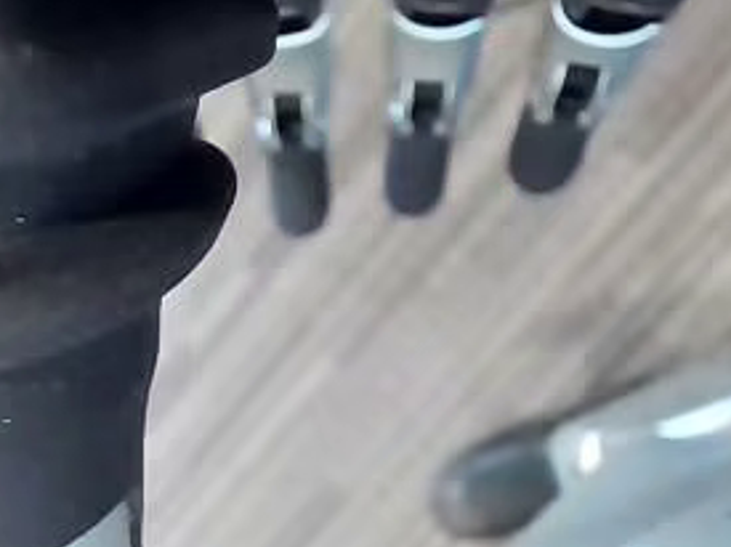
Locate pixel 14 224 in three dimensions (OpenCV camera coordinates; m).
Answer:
(-0.021, -0.003, 0.048)

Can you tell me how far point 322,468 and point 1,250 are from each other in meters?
0.527

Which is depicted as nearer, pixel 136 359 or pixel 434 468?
pixel 136 359

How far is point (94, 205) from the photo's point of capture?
0.169 feet

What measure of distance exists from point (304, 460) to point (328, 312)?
10.7 cm

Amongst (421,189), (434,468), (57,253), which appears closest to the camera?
(57,253)

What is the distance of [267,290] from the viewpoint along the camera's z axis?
1.908 feet

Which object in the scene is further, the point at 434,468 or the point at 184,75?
the point at 434,468

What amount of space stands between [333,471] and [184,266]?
0.515 meters

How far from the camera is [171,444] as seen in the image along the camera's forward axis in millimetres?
596

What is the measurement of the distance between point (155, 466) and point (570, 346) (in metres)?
0.319

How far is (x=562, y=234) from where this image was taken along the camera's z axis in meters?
0.523

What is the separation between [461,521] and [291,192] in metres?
0.411

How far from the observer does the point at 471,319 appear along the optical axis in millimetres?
534

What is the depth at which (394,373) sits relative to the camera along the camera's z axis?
54.7 centimetres

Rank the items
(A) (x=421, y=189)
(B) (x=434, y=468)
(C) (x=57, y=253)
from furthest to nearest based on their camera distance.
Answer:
(B) (x=434, y=468)
(A) (x=421, y=189)
(C) (x=57, y=253)

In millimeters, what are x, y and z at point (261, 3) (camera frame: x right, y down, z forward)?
(-8, -20, 60)

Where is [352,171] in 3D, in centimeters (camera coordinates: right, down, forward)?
(-1.0, -7.2, 56.9)

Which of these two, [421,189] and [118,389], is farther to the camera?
[421,189]

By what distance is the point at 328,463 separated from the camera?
556 mm

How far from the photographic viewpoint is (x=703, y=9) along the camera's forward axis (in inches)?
20.22

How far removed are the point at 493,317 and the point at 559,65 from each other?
39.9cm

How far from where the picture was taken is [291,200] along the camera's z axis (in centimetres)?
16.4
